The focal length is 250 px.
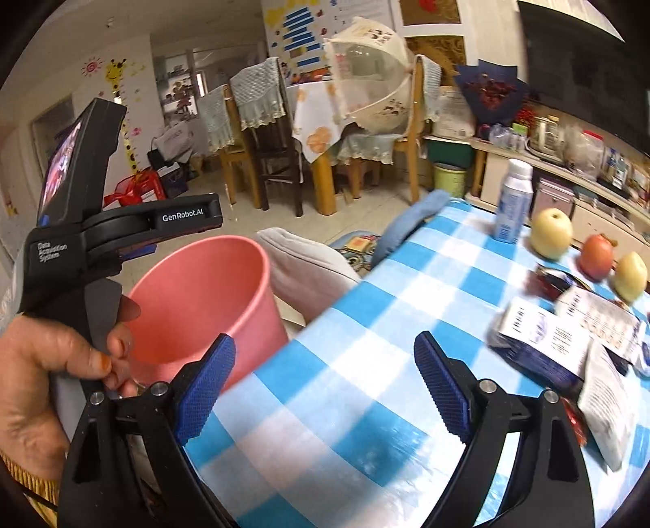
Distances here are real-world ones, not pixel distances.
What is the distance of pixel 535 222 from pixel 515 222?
40 millimetres

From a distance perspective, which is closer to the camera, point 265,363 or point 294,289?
point 265,363

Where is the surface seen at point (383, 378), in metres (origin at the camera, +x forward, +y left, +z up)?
(0.204, -0.050, -0.098)

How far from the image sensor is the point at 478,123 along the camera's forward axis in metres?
1.057

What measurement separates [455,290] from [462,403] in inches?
9.39

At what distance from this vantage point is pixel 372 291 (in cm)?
29.4

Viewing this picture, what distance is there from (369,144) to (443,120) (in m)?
0.503

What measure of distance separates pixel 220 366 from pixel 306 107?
1.268 meters

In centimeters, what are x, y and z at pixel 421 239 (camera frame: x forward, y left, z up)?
(36.8, -14.7, 4.6)

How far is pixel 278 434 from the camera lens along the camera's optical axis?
6.73 inches

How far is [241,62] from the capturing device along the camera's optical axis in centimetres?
350.3

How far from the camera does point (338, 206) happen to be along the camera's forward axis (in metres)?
1.542

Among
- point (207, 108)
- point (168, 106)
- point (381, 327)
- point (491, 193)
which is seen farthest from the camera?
point (168, 106)

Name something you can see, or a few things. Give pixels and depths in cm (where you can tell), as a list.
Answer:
- dark wrapper (549, 282)
- blue-and-white tablecloth (366, 333): 24.6 cm
- bin (203, 300): 35.8 cm
- white bottle (513, 203): 29.4 cm

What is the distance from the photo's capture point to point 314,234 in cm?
131.8

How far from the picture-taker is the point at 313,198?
1687 millimetres

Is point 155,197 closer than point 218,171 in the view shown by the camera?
Yes

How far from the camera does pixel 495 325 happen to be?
0.723 ft
